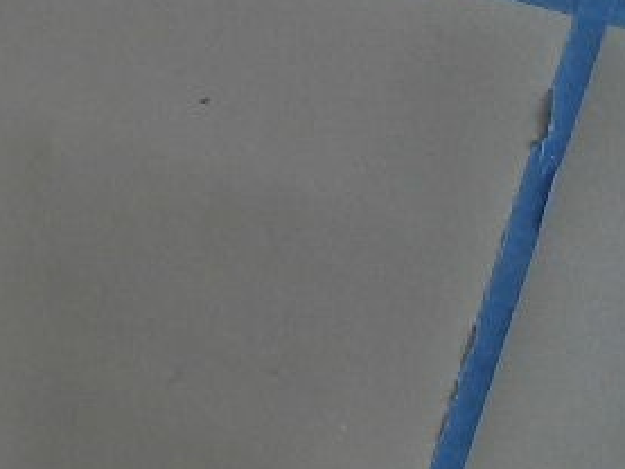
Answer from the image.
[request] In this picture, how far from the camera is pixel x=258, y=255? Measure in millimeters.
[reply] Looks like 340 mm.
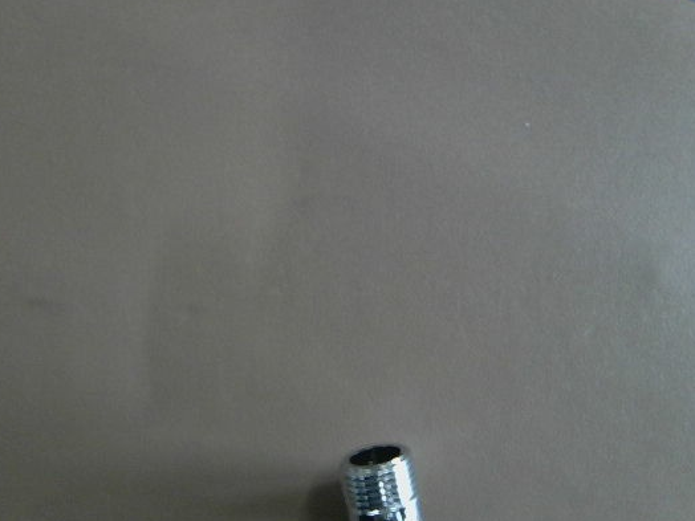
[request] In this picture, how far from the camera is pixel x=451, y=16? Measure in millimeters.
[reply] Looks like 192 mm.
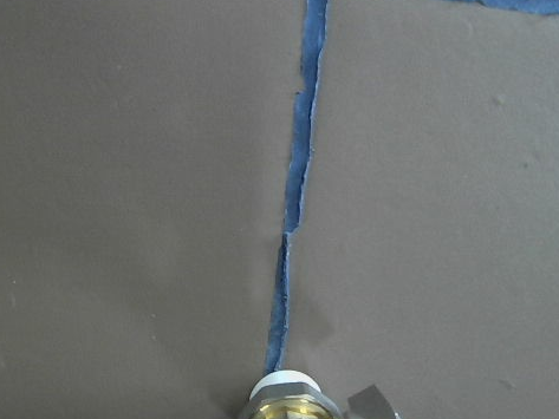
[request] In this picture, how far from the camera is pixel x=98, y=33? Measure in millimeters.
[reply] Looks like 212 mm.
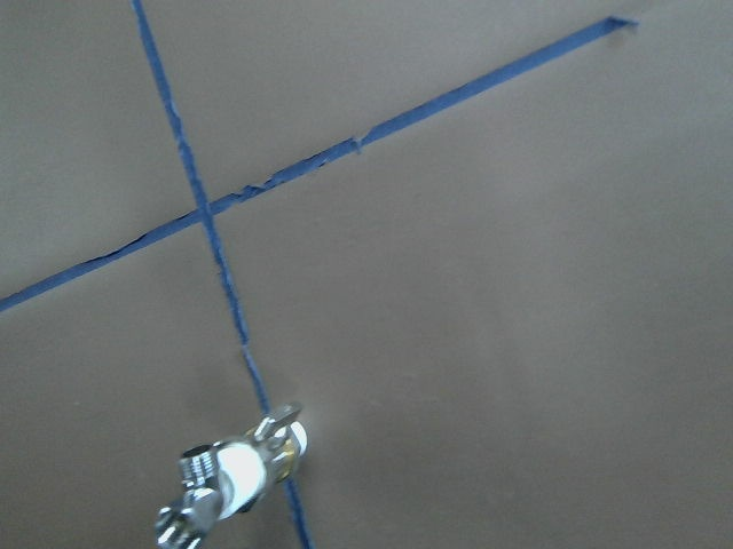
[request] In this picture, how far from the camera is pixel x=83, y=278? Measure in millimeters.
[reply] Looks like 424 mm.
